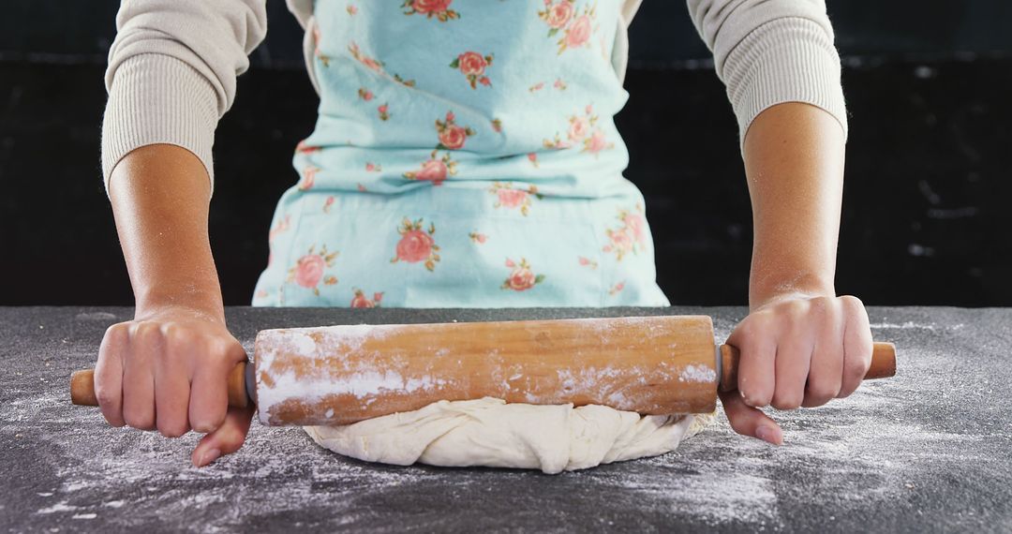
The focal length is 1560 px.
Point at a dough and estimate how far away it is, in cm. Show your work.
Pixel: (511, 434)
Opposite edges: (314, 437), (711, 419)
Size in the image = sqrt((711 - 314)^2 + (437 - 419)^2) = 397 px
Actual size: about 21.4 cm
Depth = focal length * actual size / size in the image = 1560 * 21.4 / 397 = 84.1 cm
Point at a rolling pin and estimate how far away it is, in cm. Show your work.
Pixel: (483, 370)
Opposite edges: (71, 382), (890, 352)
Size in the image = sqrt((890 - 71)^2 + (382 - 352)^2) = 820 px
Actual size: about 44.5 cm
Depth = focal length * actual size / size in the image = 1560 * 44.5 / 820 = 84.7 cm
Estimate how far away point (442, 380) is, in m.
0.846
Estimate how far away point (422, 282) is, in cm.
115.4
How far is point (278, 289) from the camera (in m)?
1.203
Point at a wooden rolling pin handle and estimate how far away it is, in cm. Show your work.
Pixel: (874, 370)
Opposite edges: (721, 368), (895, 360)
Size in the image = sqrt((895 - 721)^2 + (368 - 360)^2) = 174 px
Actual size: about 9.5 cm
Depth = focal length * actual size / size in the image = 1560 * 9.5 / 174 = 85.2 cm
